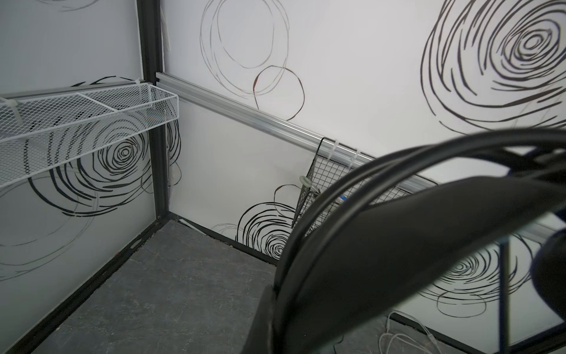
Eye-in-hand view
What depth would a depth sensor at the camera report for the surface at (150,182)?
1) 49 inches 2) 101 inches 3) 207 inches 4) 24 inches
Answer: 4
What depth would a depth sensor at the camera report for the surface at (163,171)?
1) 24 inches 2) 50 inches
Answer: 1
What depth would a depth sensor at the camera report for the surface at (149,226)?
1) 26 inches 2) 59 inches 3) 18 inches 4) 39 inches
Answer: 1
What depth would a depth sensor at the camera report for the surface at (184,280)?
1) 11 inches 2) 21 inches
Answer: 2
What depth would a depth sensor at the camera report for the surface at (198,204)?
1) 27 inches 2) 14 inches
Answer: 1
